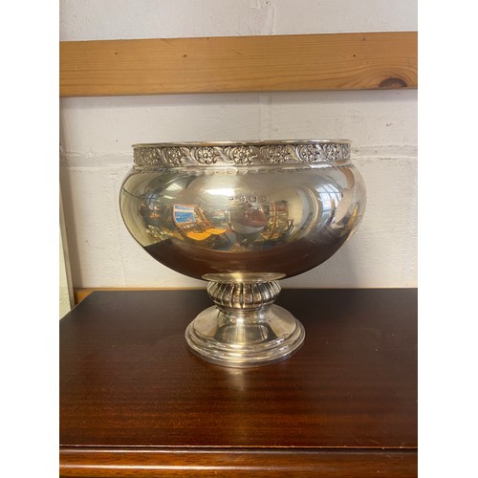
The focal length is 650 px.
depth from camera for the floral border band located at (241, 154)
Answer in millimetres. The depth is 623 mm.
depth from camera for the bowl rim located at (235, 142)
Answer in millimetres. The depth is 620 mm.
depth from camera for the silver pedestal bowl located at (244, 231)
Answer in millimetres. The depth is 624 mm.
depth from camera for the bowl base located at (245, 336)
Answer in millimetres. The depth is 750 mm.
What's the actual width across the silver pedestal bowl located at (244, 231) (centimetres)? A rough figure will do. About 22 cm.
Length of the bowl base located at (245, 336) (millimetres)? I make the bowl base located at (245, 336) about 138 mm.
